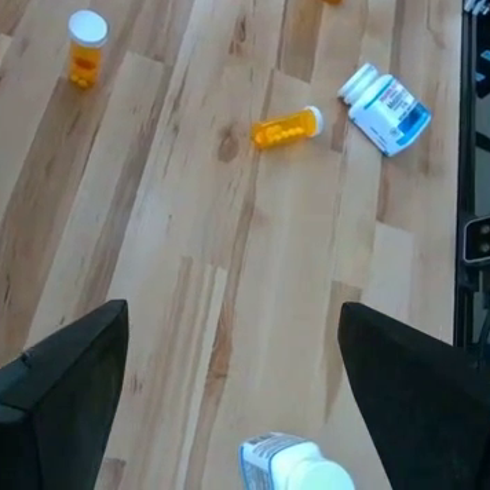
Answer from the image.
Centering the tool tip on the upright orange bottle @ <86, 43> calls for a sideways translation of 9.4 centimetres to the left.
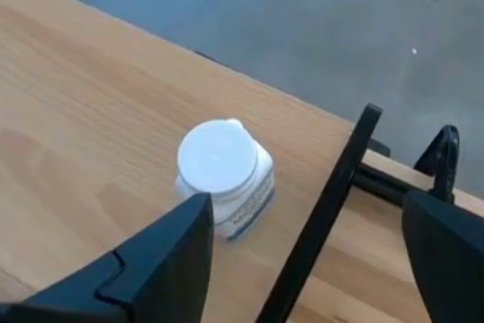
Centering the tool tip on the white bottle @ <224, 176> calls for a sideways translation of 3.4 centimetres to the left.
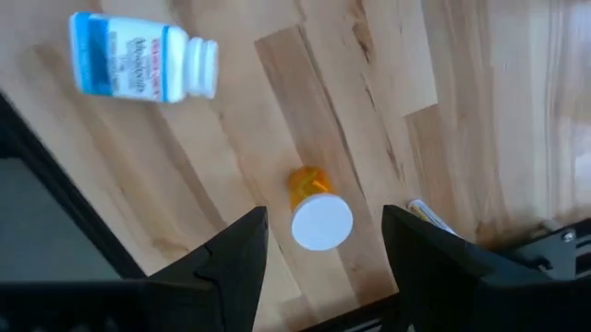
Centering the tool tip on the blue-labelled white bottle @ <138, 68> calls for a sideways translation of 11.1 centimetres to the left.
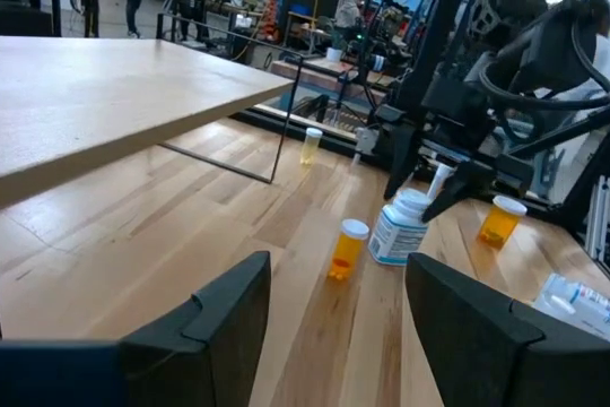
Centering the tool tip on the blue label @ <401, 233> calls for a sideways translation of 8.5 centimetres to the right.
